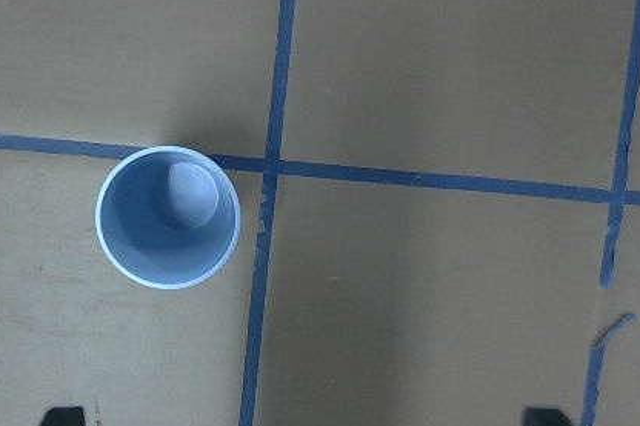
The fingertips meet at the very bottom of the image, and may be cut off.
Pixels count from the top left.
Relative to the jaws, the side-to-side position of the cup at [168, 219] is 7 centimetres to the left.
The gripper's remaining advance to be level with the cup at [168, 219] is 33 centimetres.
